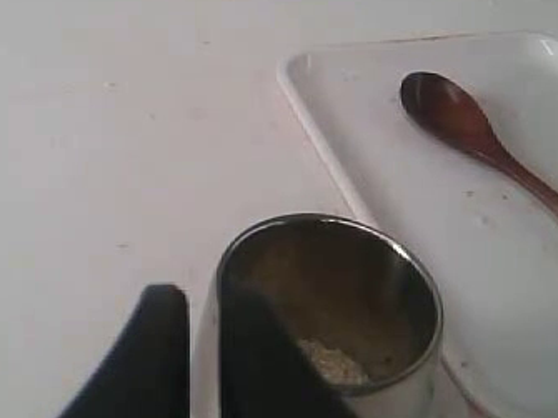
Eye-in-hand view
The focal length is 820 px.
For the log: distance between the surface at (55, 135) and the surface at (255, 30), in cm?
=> 17.7 centimeters
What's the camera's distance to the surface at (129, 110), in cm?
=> 49.6 centimeters
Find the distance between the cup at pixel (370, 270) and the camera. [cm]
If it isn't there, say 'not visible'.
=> 34.5 centimeters
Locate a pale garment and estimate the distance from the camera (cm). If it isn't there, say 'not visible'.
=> not visible
